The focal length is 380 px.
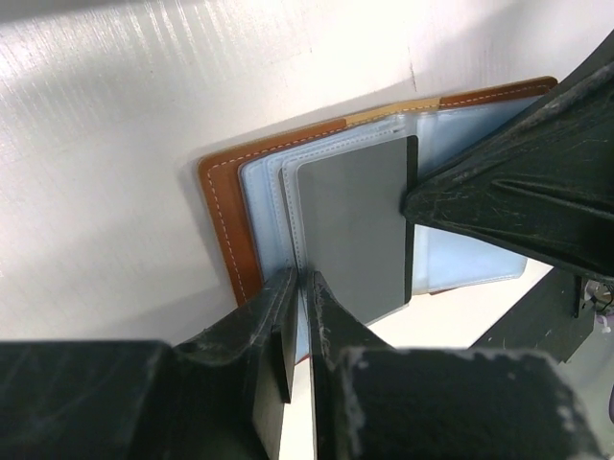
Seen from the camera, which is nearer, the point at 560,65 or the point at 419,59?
the point at 419,59

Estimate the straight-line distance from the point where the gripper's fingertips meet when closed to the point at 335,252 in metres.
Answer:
0.018

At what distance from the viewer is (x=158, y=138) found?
11.7 centimetres

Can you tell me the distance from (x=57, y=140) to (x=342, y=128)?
0.307 feet

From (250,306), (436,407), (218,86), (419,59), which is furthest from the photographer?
(419,59)

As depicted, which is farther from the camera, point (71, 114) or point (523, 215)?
point (523, 215)

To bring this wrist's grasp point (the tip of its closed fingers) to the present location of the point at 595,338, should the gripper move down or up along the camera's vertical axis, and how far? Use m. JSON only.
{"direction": "down", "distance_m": 0.100}

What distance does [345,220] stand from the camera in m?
0.152

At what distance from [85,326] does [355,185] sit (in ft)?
0.351

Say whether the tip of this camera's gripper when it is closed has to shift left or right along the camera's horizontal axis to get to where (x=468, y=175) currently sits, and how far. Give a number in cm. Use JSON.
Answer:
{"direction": "right", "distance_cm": 6.4}

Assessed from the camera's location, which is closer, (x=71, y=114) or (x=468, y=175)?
(x=71, y=114)

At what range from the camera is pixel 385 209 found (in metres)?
0.159

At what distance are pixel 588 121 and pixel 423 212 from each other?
62 millimetres

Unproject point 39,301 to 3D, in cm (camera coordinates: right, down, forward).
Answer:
(-8.2, 2.1, 11.2)

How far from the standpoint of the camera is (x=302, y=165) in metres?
0.135

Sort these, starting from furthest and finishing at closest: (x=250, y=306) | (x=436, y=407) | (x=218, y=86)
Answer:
1. (x=218, y=86)
2. (x=250, y=306)
3. (x=436, y=407)

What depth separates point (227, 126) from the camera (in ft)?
0.420

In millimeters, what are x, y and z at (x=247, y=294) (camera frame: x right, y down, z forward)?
(-25, 24, 147)

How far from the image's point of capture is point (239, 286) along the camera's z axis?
14.6 centimetres

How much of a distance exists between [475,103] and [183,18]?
11.5 cm

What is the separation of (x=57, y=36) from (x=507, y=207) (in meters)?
0.154

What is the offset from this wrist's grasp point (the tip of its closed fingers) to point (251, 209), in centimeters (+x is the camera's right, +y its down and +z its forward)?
(-1.6, -2.5, -1.7)

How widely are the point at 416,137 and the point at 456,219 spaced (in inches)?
1.45

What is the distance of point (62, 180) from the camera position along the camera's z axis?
107mm

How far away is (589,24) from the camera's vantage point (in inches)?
9.05

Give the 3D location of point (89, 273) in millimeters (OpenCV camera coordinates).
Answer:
(-70, 13, 118)

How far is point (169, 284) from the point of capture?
0.133m
